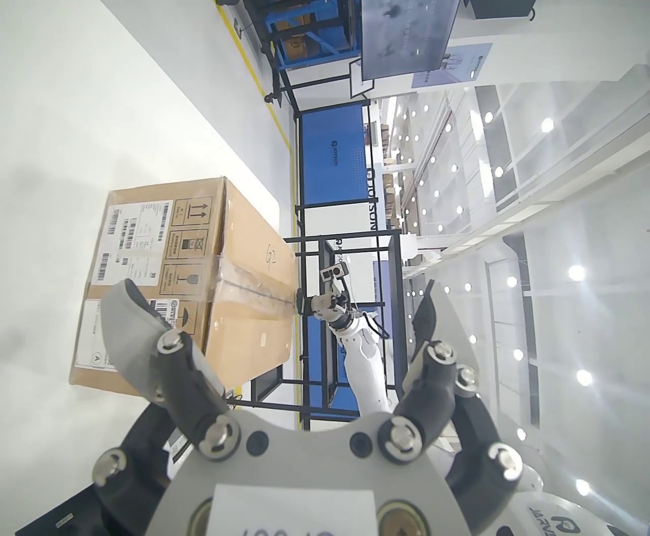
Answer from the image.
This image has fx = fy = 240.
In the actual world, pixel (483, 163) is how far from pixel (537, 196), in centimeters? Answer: They're about 119.7 cm apart.
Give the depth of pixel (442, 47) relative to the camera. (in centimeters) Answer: Pixel (442, 47) sits about 219.9 cm away.
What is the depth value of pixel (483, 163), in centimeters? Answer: I'd estimate 446.0 cm.
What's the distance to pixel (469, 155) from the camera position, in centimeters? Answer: Roughly 466.7 cm from the viewpoint.
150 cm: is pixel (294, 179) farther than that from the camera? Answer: Yes
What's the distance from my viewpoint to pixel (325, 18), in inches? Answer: Depth: 87.7 in.
